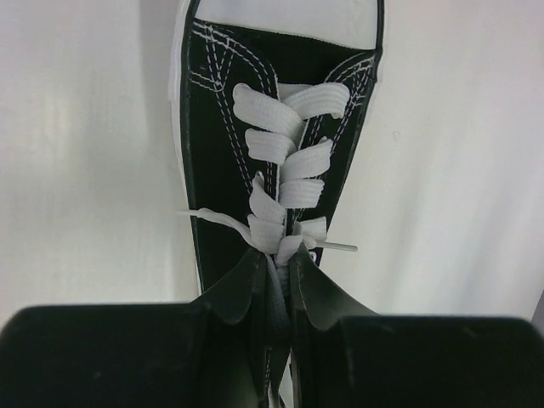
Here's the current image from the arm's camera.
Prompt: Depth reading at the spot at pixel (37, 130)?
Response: Approximately 14.3 cm

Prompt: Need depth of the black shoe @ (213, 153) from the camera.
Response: Approximately 15.3 cm

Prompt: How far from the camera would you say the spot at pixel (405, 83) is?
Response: Approximately 23.2 cm

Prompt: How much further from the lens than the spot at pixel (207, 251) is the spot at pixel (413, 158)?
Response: Approximately 8.1 cm

